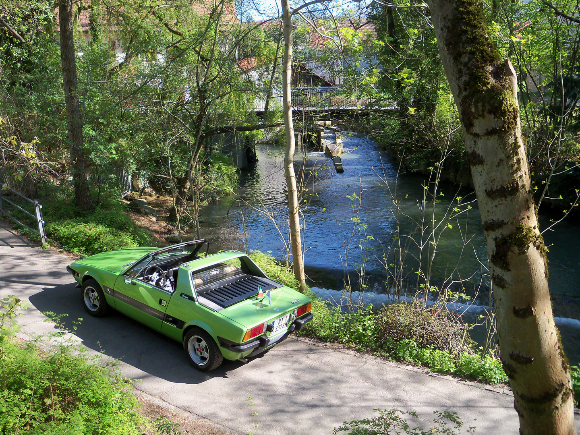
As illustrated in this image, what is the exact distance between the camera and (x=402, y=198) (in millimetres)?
19203

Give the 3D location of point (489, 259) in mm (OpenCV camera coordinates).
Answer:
(1190, 253, 2463)

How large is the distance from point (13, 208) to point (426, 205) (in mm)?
15730

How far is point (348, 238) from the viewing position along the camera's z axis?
14172mm

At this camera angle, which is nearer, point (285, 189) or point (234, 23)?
point (234, 23)

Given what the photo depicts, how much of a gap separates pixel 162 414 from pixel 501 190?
407 centimetres

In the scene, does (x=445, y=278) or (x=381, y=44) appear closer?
(x=381, y=44)

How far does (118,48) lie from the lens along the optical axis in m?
17.8

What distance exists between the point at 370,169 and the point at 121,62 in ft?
49.7

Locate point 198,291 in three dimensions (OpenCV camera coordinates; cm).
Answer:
(-128, 103, 577)

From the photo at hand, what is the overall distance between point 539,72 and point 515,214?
18469 millimetres

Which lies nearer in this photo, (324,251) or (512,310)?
(512,310)

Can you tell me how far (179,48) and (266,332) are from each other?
41.9 feet

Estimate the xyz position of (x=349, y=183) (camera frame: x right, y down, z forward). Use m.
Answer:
(3.17, -1.85, 22.20)

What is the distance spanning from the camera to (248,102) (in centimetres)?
1416

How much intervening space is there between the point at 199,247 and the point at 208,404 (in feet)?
8.36

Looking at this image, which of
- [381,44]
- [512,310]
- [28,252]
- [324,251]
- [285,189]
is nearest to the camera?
[512,310]

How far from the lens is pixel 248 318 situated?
5.25 m

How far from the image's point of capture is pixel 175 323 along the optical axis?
5715mm

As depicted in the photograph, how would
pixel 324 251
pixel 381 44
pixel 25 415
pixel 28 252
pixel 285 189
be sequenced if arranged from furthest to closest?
pixel 285 189
pixel 324 251
pixel 28 252
pixel 381 44
pixel 25 415

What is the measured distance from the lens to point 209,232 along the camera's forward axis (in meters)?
15.7

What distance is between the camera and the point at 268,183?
939 inches

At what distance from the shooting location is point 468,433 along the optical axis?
431 cm
